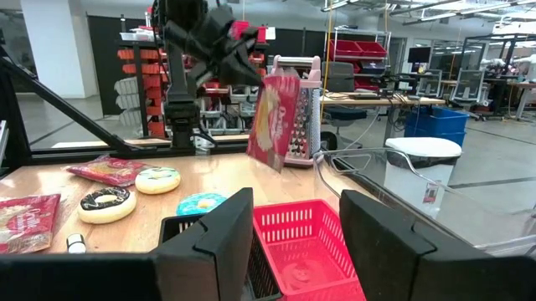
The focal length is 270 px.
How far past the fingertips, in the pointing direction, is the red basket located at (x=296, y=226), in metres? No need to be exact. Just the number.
0.23
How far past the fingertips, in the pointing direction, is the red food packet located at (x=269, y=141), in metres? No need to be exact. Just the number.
0.33
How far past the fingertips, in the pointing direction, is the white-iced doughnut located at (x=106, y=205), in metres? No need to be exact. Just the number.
0.27
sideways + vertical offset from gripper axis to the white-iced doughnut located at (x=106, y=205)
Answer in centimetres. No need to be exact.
left by 26, then down by 17
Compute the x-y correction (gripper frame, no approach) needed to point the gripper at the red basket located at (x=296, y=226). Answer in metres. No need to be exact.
right by 0.03, then down by 0.18
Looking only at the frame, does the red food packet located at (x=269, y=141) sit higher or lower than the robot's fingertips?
higher
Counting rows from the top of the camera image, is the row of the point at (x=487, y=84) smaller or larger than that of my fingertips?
smaller
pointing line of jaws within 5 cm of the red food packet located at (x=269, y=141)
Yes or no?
no
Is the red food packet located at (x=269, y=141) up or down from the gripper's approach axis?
down
